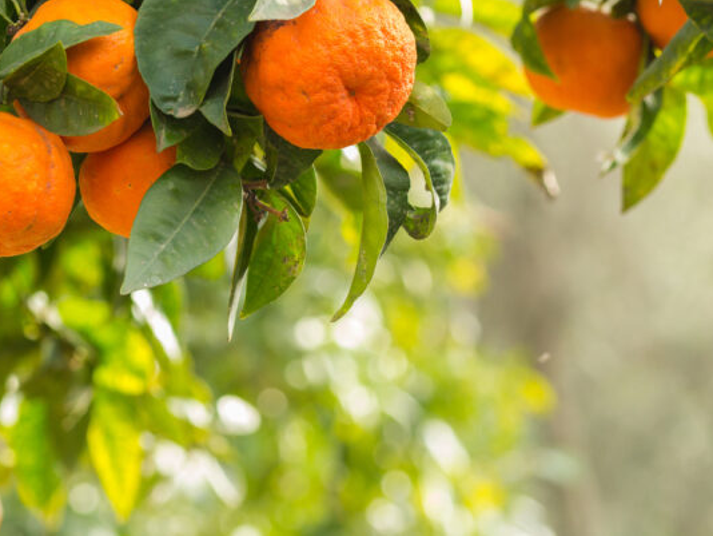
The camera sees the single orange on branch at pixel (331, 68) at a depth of 0.700 m.
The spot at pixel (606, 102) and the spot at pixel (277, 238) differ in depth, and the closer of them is the spot at pixel (277, 238).
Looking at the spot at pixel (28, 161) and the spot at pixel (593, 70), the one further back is the spot at pixel (593, 70).
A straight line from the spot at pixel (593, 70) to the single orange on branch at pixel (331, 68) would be 0.357 m long.
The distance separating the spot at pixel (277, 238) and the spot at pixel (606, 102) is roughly 0.327 m.
